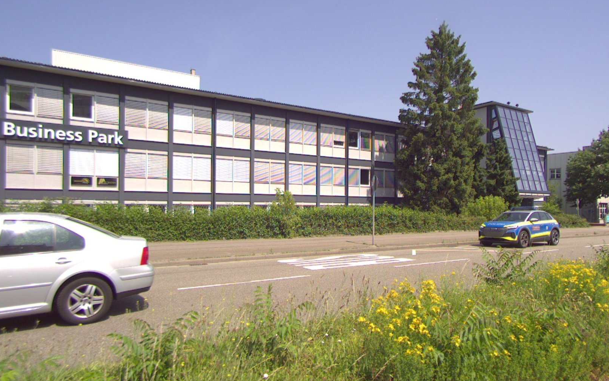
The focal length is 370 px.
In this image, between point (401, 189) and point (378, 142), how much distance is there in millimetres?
5950

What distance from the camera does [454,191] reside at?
31.1 metres

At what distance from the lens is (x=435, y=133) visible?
3207 cm

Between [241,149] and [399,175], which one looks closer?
[241,149]

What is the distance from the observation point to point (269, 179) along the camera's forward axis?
31855mm

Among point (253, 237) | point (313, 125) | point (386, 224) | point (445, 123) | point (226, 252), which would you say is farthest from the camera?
point (313, 125)

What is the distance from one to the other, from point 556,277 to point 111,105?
27.6 meters

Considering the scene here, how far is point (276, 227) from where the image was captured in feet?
57.4

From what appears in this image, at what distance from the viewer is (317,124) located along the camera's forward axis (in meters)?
34.3

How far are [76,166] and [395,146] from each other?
2880 centimetres

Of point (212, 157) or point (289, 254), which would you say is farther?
point (212, 157)

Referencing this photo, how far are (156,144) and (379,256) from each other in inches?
827

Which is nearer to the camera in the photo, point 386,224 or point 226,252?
point 226,252

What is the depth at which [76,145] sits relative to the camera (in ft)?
81.1

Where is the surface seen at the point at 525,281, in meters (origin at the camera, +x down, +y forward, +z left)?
(1.22, 5.10, -3.08)

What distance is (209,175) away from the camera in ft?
95.9

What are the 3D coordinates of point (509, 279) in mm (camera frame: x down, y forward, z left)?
(1221, 5222, -2918)

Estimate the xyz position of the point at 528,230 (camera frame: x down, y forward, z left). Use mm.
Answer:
(1741, 16405, -9991)

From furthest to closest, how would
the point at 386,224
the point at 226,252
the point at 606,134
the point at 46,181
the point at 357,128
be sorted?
the point at 606,134 > the point at 357,128 > the point at 46,181 > the point at 386,224 > the point at 226,252

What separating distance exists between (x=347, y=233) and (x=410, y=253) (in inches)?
260

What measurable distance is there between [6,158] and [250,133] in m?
16.1

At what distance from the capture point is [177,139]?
92.0 ft

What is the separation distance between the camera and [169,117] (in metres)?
27.7
